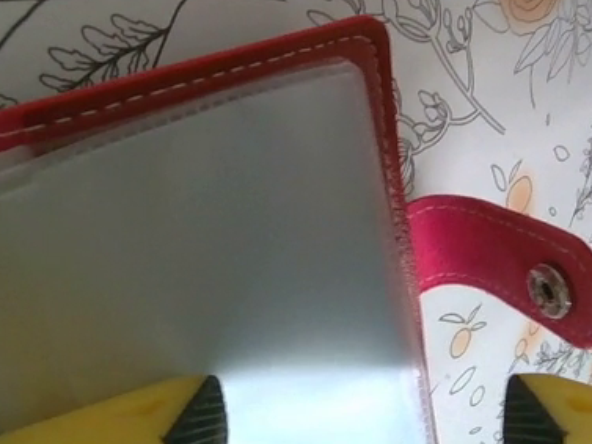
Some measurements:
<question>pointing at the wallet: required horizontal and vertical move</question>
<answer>2.1 centimeters left, then 3.2 centimeters up</answer>
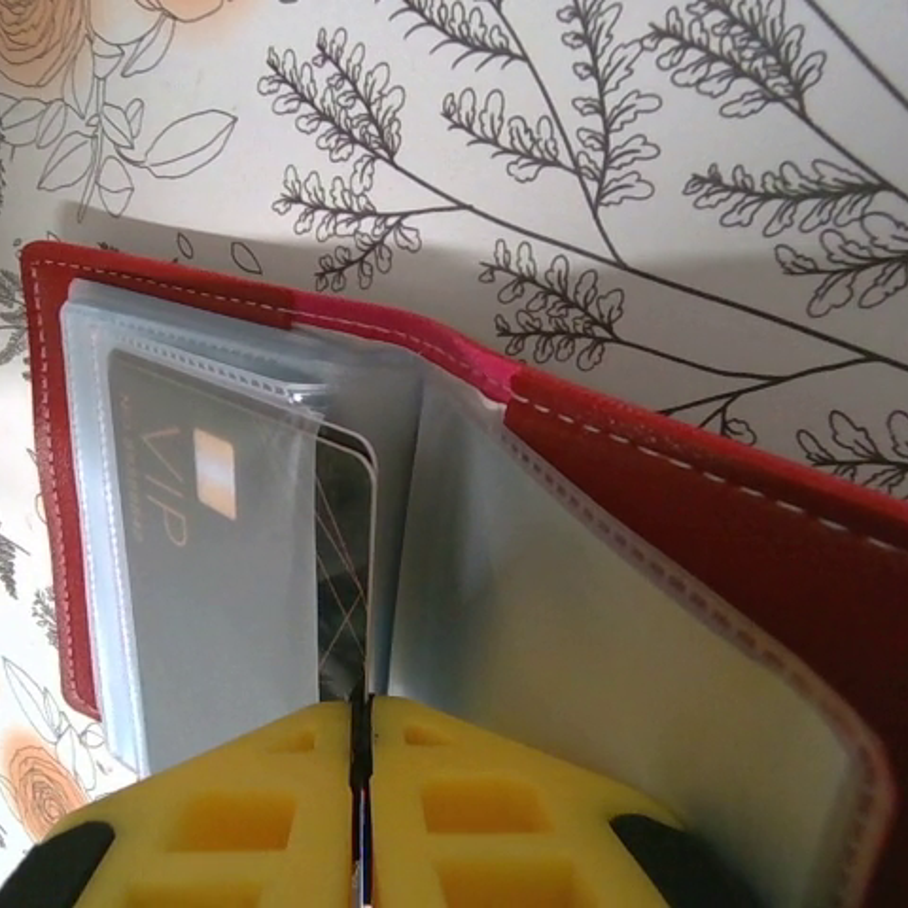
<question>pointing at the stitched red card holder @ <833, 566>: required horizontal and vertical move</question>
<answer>3.9 centimeters right, then 3.8 centimeters up</answer>
